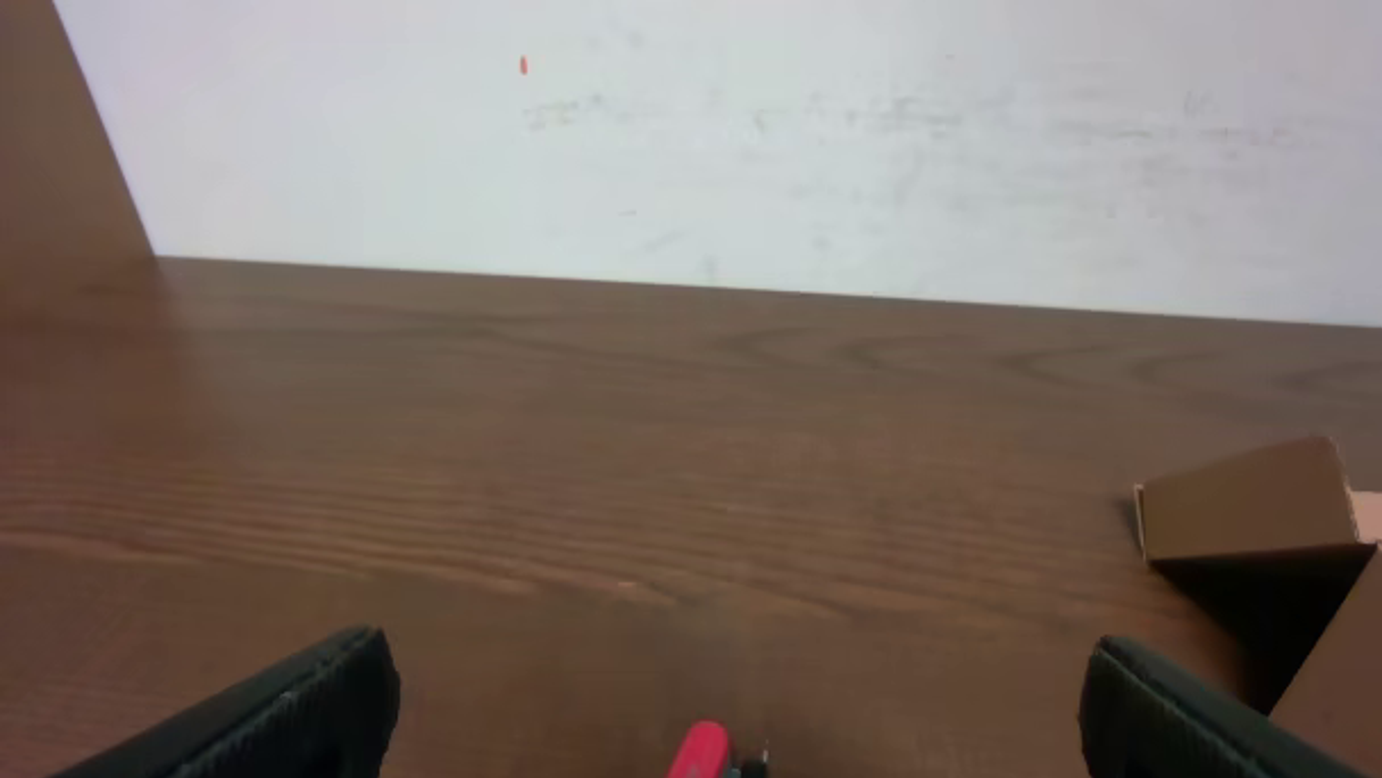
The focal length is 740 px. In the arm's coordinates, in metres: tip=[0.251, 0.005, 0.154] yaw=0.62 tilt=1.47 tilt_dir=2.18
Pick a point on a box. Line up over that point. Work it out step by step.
Box: pixel (1280, 544)
Where the gripper would land: below the image
Error right in the image ≈ 0.203 m
Error up in the image ≈ 0.138 m
Image right, in the arm's axes = (cos(yaw), sin(yaw)) = (cos(0.62), sin(0.62)) = (0.814, 0.581)
Image up, in the arm's axes = (-sin(yaw), cos(yaw)) = (-0.581, 0.814)
Move = error right · image right + error up · image up = 0.203 · (0.814, 0.581) + 0.138 · (-0.581, 0.814) = (0.085, 0.230) m
Target = tip + move = (0.251, 0.005) + (0.085, 0.230) = (0.336, 0.235) m
Distance to move = √(0.085² + 0.230²) = 0.245 m
Lined up already (within 0.02 m)? 0.245 ≥ 0.02, so no
